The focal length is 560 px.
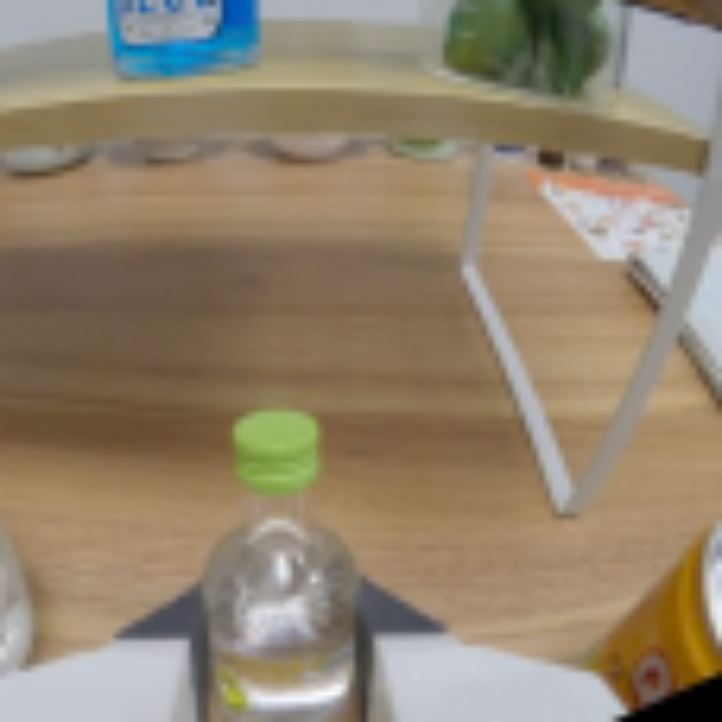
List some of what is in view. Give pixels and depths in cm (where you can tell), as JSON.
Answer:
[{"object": "wooden counter", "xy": [351, 319], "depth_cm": 31.6}, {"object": "clear bottle", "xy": [281, 623]}]

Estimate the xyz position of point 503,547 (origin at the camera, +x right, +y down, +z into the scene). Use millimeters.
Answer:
(58, 73, 205)

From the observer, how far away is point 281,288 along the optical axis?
13.25 inches

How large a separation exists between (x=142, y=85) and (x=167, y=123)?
0.047 ft

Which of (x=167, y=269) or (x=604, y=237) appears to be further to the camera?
(x=604, y=237)

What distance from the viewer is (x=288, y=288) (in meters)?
0.337

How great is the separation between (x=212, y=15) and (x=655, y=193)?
0.595 metres

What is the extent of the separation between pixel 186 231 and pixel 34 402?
0.196m

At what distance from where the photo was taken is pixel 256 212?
1.390ft

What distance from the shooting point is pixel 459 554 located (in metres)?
0.202

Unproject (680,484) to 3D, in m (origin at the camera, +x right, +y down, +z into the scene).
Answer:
(0.159, 0.062, 0.232)

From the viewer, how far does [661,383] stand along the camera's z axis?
29.2cm

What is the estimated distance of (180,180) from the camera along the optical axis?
476mm

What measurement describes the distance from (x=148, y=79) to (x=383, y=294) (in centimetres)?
23.8

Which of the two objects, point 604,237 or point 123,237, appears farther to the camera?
point 604,237

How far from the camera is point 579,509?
21.3 cm

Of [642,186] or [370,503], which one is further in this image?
[642,186]

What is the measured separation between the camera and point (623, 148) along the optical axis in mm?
119
